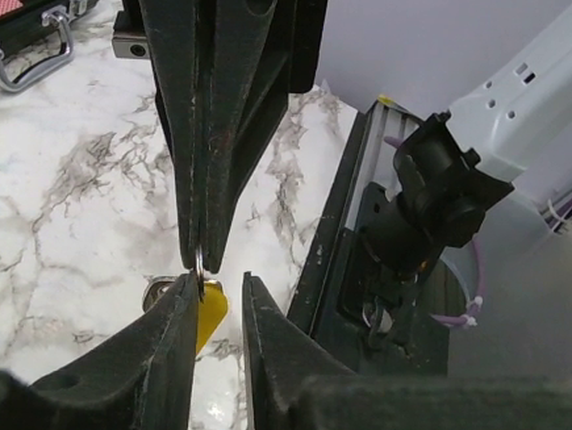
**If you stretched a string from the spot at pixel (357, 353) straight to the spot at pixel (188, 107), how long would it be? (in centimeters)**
Roughly 33.0 cm

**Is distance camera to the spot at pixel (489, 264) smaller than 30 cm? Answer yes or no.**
No

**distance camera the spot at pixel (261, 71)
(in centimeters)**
Roughly 16.8 cm

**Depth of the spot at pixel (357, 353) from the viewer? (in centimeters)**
Roughly 42.8 cm

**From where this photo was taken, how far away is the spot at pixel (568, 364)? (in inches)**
Roughly 21.9 in

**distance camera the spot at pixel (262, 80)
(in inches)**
Roughly 6.6 in

